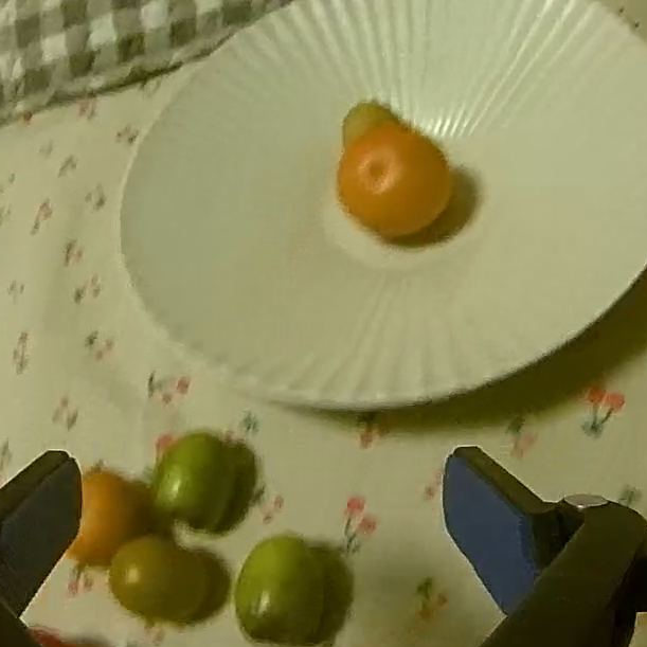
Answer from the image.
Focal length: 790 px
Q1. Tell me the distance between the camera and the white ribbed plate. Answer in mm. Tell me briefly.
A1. Estimated at 294 mm.

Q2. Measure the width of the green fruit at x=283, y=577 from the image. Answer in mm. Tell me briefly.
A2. Approximately 27 mm.

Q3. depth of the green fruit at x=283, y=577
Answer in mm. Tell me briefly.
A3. Close to 216 mm.

